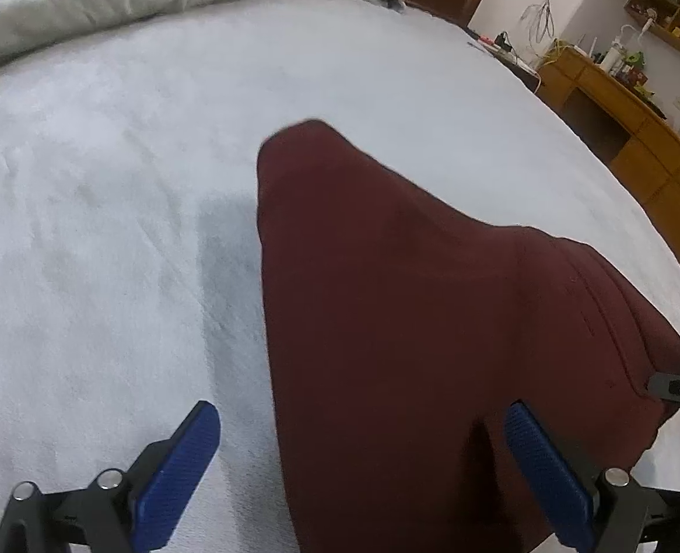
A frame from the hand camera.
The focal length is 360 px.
the surface at (147, 168) camera distance: 10 inches
the surface at (321, 14) vs the surface at (572, 227) nearer: The surface at (572, 227)
measured depth of the surface at (620, 206): 25 inches
the surface at (153, 240) observed depth: 8 inches
the surface at (337, 82) camera depth: 19 inches
